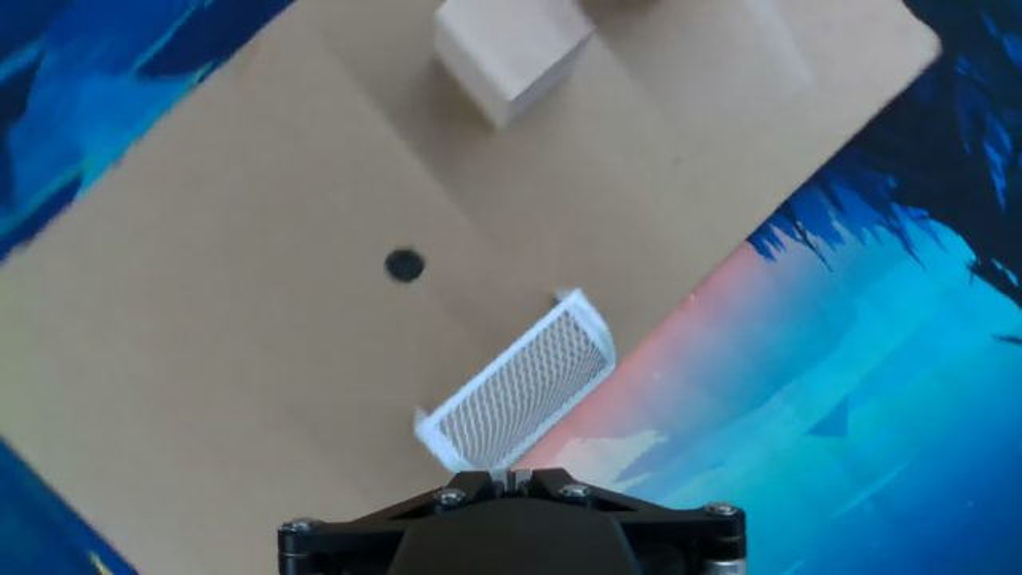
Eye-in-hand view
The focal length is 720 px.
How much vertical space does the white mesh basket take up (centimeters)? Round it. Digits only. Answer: 7
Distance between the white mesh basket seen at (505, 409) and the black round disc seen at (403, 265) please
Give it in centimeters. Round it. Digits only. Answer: 11
